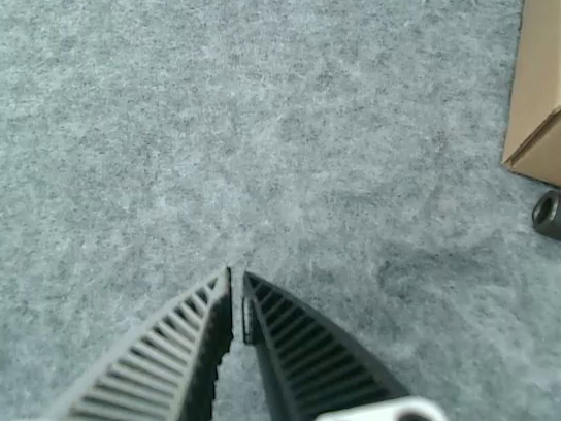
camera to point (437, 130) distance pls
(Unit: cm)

Point (437, 130) sits about 21.8 centimetres away.

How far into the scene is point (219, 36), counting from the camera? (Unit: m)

Close to 0.242 metres.

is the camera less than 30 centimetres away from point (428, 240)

Yes

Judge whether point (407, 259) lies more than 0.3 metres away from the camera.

No

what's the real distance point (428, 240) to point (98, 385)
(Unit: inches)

It's about 5.6 inches.

